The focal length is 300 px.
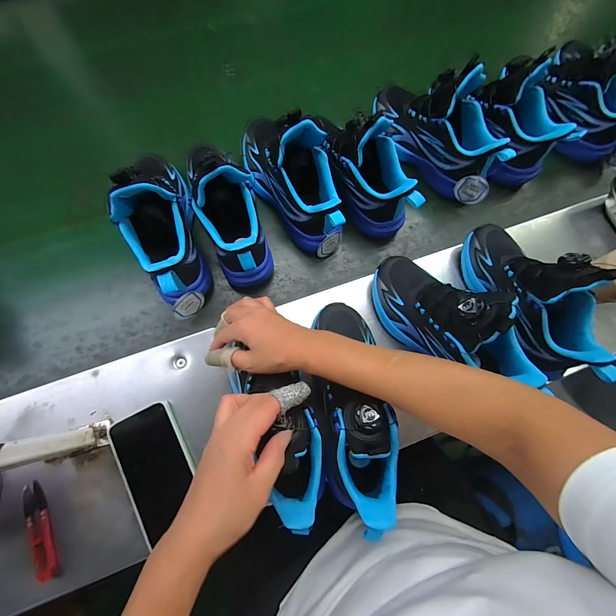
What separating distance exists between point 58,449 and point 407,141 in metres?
0.642

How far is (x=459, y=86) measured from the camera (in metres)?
0.410

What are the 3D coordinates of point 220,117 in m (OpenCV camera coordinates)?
(-0.158, -0.346, 0.550)

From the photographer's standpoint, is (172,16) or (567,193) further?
(172,16)

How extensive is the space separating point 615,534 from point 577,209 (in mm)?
538

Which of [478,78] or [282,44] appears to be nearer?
[478,78]

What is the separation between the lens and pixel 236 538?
22.0 cm

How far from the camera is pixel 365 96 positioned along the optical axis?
0.561 metres

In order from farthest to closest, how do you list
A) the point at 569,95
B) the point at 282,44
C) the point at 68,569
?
the point at 282,44 > the point at 569,95 > the point at 68,569

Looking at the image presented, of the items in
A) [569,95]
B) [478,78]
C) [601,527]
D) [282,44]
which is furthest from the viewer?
[282,44]

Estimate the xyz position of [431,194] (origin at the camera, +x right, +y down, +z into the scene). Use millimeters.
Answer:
(221, -202, 541)

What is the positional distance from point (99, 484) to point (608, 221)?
33.79 inches

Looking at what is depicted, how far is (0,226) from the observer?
479 mm

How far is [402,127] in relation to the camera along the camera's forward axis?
1.682 ft

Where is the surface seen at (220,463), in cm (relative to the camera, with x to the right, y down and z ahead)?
(-6.6, 11.8, 22.9)

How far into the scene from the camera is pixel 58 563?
342mm

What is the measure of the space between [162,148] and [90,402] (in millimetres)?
421

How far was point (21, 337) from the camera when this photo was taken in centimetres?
43.8

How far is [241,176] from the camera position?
0.376 m

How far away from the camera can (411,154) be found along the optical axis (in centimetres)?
52.2

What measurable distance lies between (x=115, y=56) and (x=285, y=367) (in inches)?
28.23

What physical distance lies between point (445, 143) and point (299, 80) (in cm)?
31.9

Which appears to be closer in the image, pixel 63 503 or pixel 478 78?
pixel 63 503
